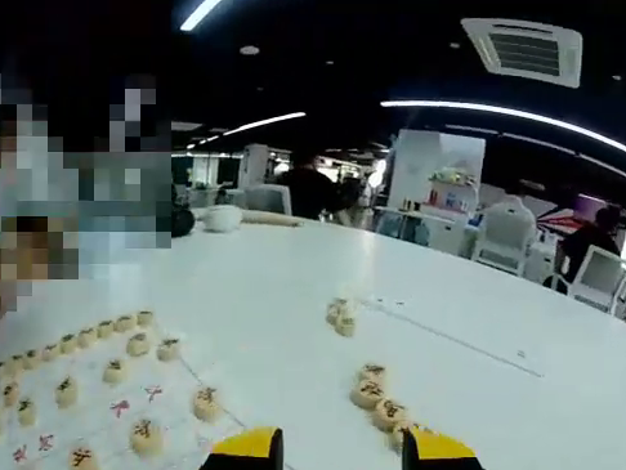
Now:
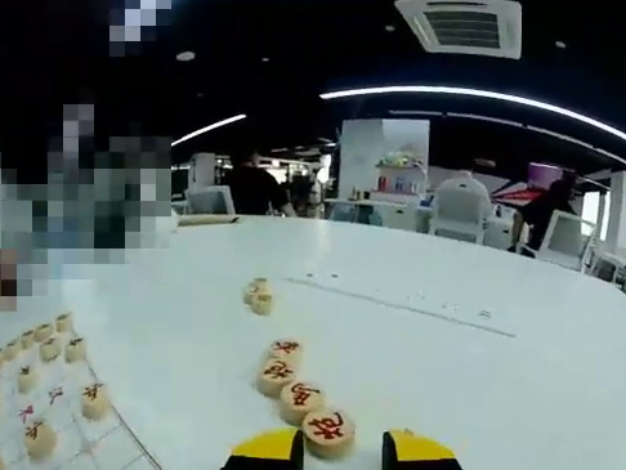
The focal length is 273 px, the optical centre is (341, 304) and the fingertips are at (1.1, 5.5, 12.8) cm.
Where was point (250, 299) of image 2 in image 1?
[333, 320]
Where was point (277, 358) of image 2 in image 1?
[369, 379]
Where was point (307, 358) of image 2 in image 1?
[389, 380]
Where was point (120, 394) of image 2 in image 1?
[231, 398]
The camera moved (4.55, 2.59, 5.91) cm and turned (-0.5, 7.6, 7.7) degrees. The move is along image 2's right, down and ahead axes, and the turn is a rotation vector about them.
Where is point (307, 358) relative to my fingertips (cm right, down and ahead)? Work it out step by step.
Match in image 1: (389, 380)
Lens distortion: small
Corrected for the turn = (389, 380) rotated by (0.5, -7.6, -7.7) degrees = (362, 372)
Disparity in x = 362 - 307 = 55 px
Pixels from centre = 362 - 341 = 21 px
Depth = (focal length · move right - pixels from centre · move ahead) / disparity = (273 · 4.55 - 21 · 5.91) / 55 = (1242.15 - 124.11) / 55 = 1118.04 / 55 = 20.3 cm
Right of the camera = (x - centre x) · depth / focal length = (307 - 341) · 20.3 / 273 = -2.5 cm
Down from the camera = (y - centre y) · depth / focal length = (358 - 304) · 20.3 / 273 = 4.0 cm
Offset = (right, down, depth) - fingertips = (-2.5, 4.0, 20.3) - (1.1, 5.5, 12.8) = (-3.6, -1.5, 7.5) cm
Between the fingers? no
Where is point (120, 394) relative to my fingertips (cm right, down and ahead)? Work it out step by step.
Match in image 1: (231, 398)
Lens distortion: too large to triangulate
Depth ≈ 13.4 cm
Right of the camera ≈ -15.3 cm
Down from the camera ≈ 6.2 cm
Offset = (right, down, depth) - fingertips = (-15.3, 6.2, 13.4) - (1.1, 5.5, 12.8) = (-16.4, 0.7, 0.6) cm
Between the fingers? no
